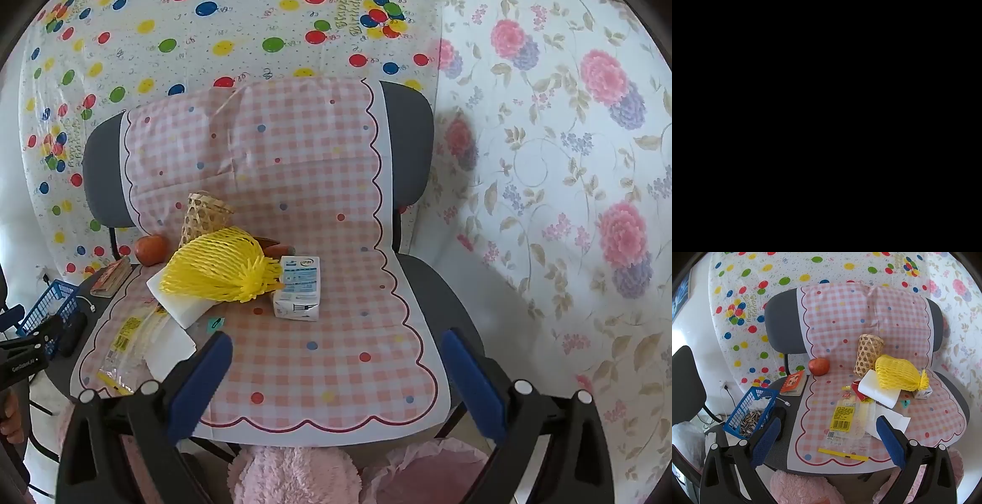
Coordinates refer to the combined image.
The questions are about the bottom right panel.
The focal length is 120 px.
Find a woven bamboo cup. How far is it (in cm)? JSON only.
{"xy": [867, 355], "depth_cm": 34.1}
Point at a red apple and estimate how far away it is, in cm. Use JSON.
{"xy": [819, 366], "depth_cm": 43.9}
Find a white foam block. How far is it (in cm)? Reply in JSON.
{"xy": [877, 391], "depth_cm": 25.9}
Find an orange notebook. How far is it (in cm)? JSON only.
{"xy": [793, 384], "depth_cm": 39.1}
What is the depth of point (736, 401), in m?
0.77
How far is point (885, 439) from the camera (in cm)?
8.5
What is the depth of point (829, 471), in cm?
19.9
